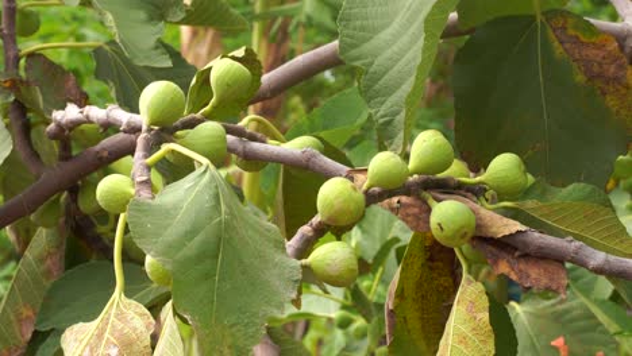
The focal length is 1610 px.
Operator: Of the green fig at pixel [505, 175] and the green leaf at pixel [91, 293], which has the smaller depth?
Robot: the green fig
Operator: At what distance from the camera does the unripe fig at pixel [205, 140] appear? (Unit: mm)
Robot: 1013 mm
Operator: Is the spot at [484, 120] less than 900 mm away from where the picture was taken?
Robot: no
